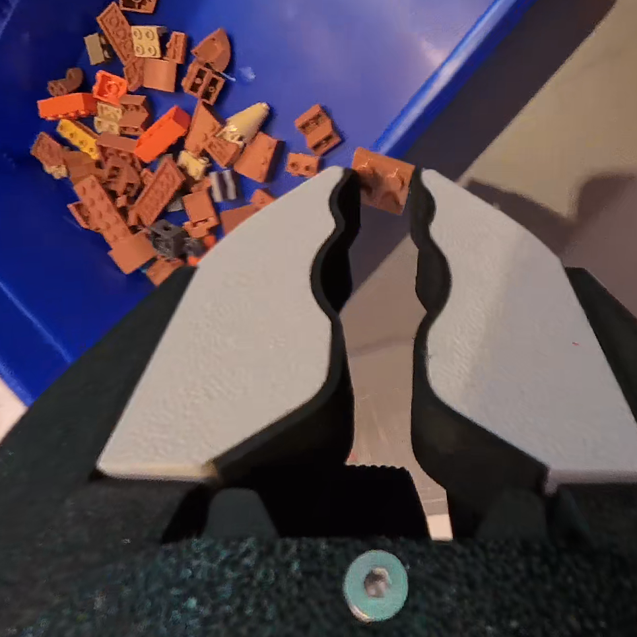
* **more distant of the small brown brick at pixel <385, 185> / point <200, 289>:** The small brown brick at pixel <385, 185>
* **depth order point <446, 214> vs point <467, 401> - farther:** Point <446, 214>
* **sensor-to-point <515, 213> distance:** 24 centimeters
